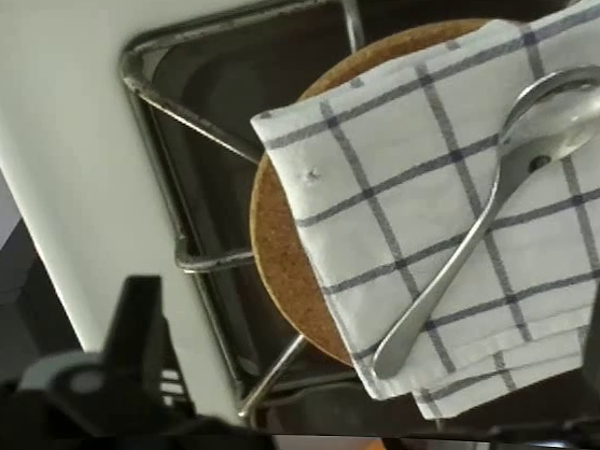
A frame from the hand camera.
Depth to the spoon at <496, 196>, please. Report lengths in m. 0.33 m
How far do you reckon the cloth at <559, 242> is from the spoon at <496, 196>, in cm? 4 cm
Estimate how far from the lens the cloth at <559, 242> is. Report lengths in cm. 34 cm
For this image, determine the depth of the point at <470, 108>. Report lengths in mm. 311 mm
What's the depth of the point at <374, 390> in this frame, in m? 0.38 m
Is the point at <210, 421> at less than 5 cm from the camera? No
